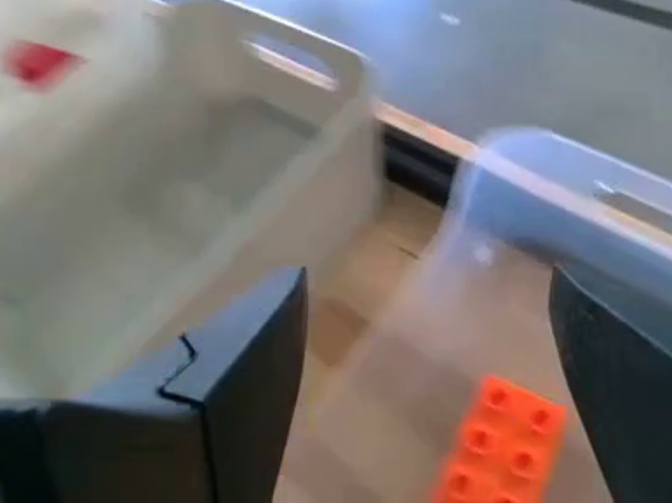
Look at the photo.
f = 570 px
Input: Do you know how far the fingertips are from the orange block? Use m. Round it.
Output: It measures 0.11 meters.
